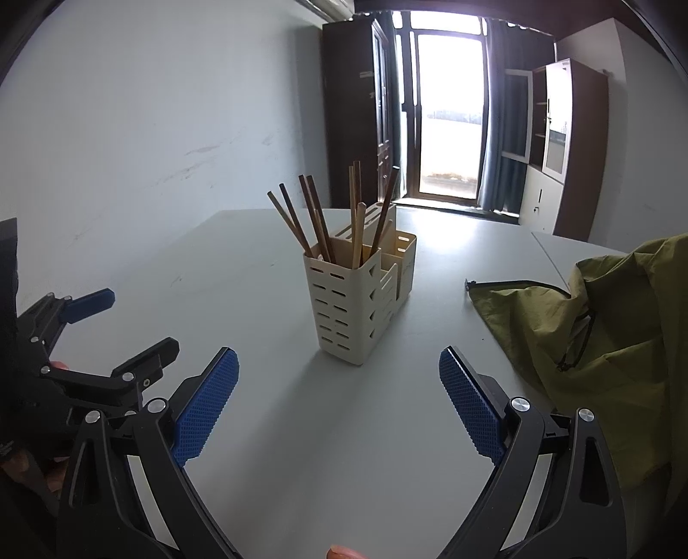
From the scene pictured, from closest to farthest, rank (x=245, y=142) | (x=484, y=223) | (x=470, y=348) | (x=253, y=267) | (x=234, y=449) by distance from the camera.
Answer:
(x=234, y=449) → (x=470, y=348) → (x=253, y=267) → (x=484, y=223) → (x=245, y=142)

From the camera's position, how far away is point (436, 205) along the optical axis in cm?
287.7

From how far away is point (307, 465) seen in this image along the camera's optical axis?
246 millimetres

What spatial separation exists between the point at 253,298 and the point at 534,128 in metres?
2.91

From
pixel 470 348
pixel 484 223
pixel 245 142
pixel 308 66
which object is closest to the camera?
pixel 470 348

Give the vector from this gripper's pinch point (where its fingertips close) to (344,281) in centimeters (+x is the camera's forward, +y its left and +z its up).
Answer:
(15.3, 0.1, 3.7)

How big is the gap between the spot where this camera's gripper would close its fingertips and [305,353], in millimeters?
276

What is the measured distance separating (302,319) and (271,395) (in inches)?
6.12

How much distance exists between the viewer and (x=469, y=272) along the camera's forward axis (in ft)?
1.75

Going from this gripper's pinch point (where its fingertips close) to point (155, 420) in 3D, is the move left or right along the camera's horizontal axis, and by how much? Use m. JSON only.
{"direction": "left", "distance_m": 0.057}

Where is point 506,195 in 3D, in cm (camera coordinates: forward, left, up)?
(253.2, -188.4, 100.2)

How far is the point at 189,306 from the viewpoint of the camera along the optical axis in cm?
49.7

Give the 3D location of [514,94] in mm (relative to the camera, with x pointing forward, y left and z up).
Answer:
(1817, -1802, 1970)

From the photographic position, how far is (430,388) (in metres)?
0.32

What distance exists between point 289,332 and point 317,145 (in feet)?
6.06

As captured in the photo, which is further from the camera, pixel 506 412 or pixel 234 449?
pixel 234 449

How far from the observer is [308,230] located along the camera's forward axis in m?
0.76

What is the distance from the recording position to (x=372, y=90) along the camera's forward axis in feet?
5.38

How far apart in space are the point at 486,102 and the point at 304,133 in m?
2.10

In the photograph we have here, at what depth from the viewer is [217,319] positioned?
460 millimetres

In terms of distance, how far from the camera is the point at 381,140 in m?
2.06

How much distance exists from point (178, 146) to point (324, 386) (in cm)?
97.4

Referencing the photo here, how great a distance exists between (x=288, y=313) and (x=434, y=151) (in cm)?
304.5

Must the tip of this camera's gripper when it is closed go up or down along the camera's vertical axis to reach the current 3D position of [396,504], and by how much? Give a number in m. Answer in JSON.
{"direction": "down", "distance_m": 0.199}

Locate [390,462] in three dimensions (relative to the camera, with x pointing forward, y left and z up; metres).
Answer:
(0.245, -0.052, -0.204)

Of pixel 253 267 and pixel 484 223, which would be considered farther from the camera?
pixel 484 223

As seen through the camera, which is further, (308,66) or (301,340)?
(308,66)
